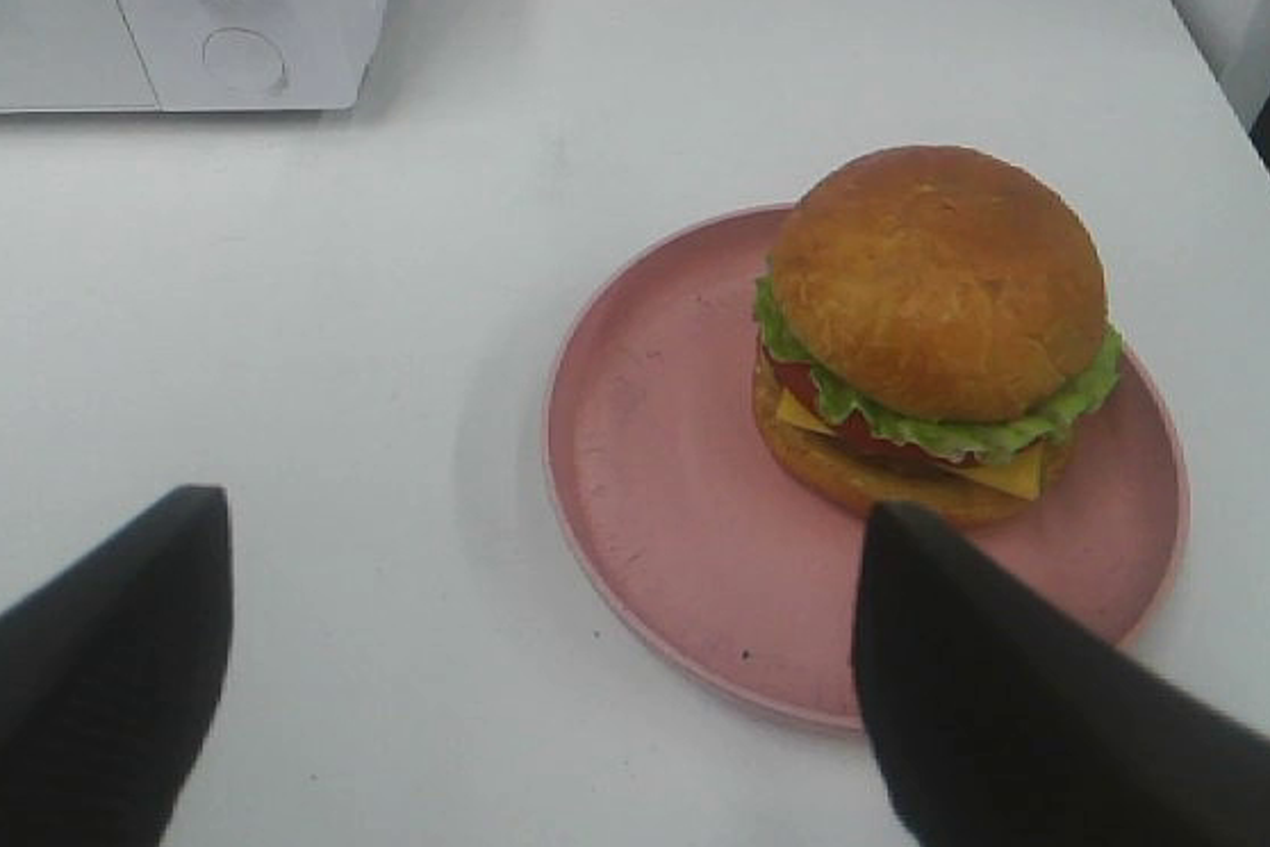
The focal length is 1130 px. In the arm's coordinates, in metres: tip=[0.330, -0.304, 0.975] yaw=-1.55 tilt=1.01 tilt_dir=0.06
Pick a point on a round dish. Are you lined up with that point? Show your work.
Round dish: pixel (670, 456)
Where the gripper would land if lowered straight down: below the picture
Gap right in the picture ≈ 0.033 m
Gap up in the picture ≈ 0.143 m
Picture right, in the arm's axes = (cos(yaw), sin(yaw)) = (cos(-1.55), sin(-1.55)) = (0.021, -1.000)
Picture up, in the arm's axes = (-sin(yaw), cos(yaw)) = (1.000, 0.021)
Move = gap right × picture right + gap up × picture up = 0.033 × (0.021, -1.000) + 0.143 × (1.000, 0.021) = (0.144, -0.030) m
Target = tip + move = (0.330, -0.304) + (0.144, -0.030) = (0.474, -0.334) m
Distance to move = √(0.144² + (-0.030)²) = 0.147 m
Lined up (within 0.02 m)? 0.147 ≥ 0.02, so no
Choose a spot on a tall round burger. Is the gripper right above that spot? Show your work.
Tall round burger: pixel (934, 319)
Where the gripper would land if lowered straight down: below the picture
Gap right in the picture ≈ 0.104 m
Gap up in the picture ≈ 0.137 m
Picture right, in the arm's axes = (cos(yaw), sin(yaw)) = (cos(-1.55), sin(-1.55)) = (0.021, -1.000)
Picture up, in the arm's axes = (-sin(yaw), cos(yaw)) = (1.000, 0.021)
Move = gap right × picture right + gap up × picture up = 0.104 × (0.021, -1.000) + 0.137 × (1.000, 0.021) = (0.139, -0.101) m
Target = tip + move = (0.330, -0.304) + (0.139, -0.101) = (0.469, -0.405) m
Distance to move = √(0.139² + (-0.101)²) = 0.172 m
Lined up (within 0.02 m)? 0.172 ≥ 0.02, so no
